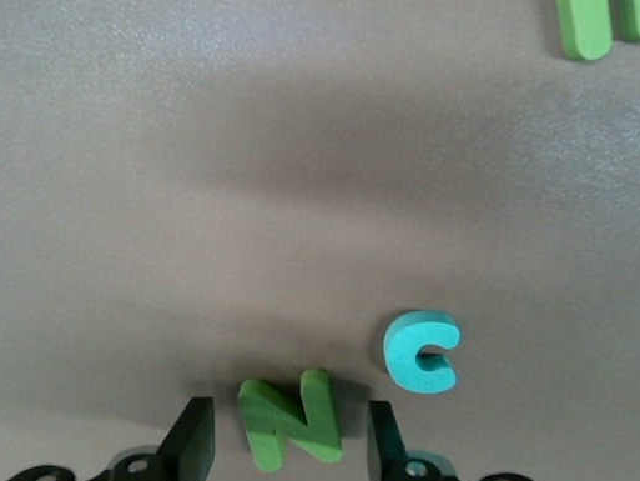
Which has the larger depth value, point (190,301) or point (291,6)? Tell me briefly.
Farther: point (190,301)
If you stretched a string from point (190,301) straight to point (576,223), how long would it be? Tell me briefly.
Somewhere around 118 millimetres.
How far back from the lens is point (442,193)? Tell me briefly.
Approximately 138 millimetres.
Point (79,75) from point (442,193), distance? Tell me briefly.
I get 104 millimetres.
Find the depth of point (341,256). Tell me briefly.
I'd estimate 144 millimetres.
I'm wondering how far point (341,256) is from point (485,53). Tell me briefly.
About 68 millimetres, straight-line.
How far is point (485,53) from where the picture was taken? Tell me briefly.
Close to 128 millimetres.
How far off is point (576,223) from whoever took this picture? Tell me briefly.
It's roughly 140 millimetres from the lens.
